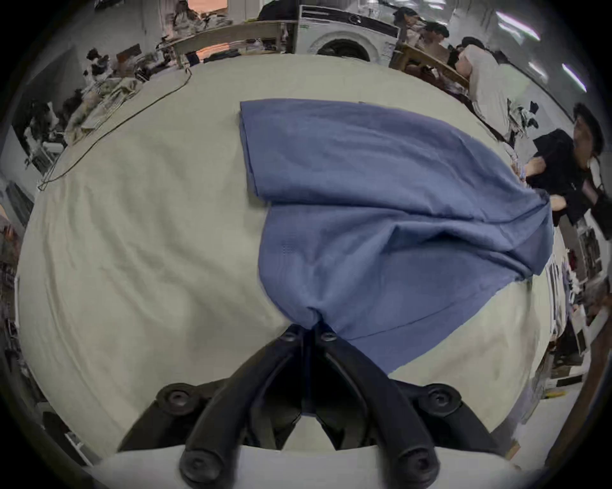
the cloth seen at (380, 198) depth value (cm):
14.2
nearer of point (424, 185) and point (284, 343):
point (284, 343)
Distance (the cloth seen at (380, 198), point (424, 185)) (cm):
6.4
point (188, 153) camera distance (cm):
15.0
